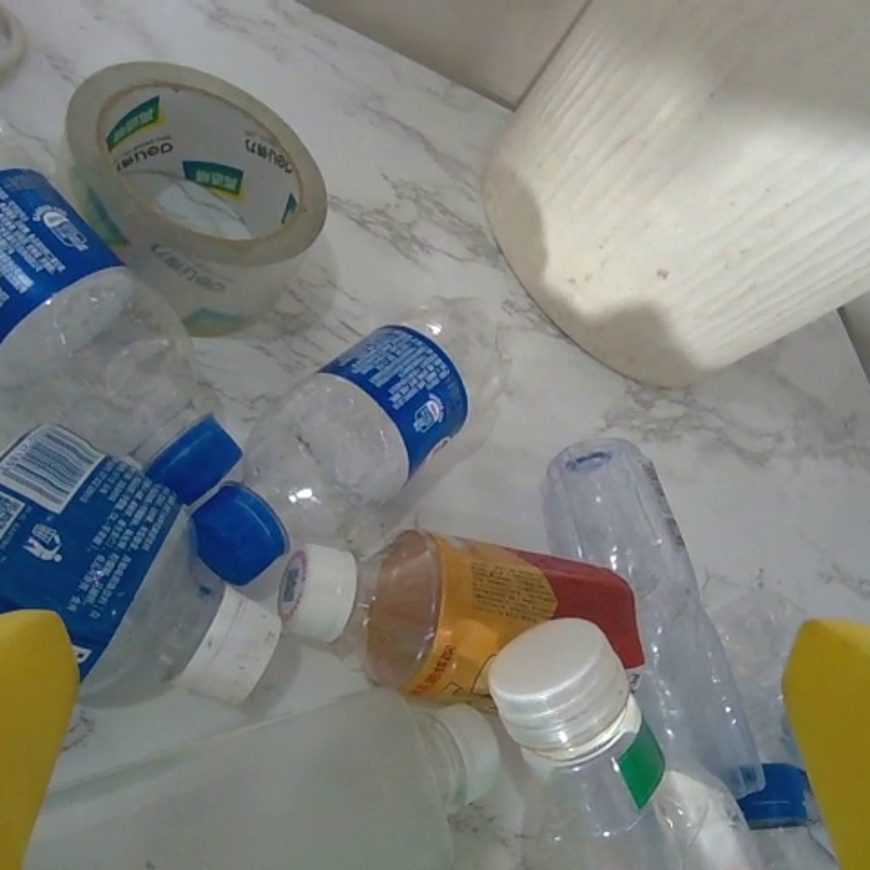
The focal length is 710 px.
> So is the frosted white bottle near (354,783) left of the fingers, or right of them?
Left.
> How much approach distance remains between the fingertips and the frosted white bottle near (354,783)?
4.9 centimeters.
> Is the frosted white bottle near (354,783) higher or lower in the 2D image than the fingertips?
Lower.
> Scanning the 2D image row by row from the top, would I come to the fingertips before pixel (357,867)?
Yes.
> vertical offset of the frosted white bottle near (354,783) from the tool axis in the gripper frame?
Down 10.2 centimeters.
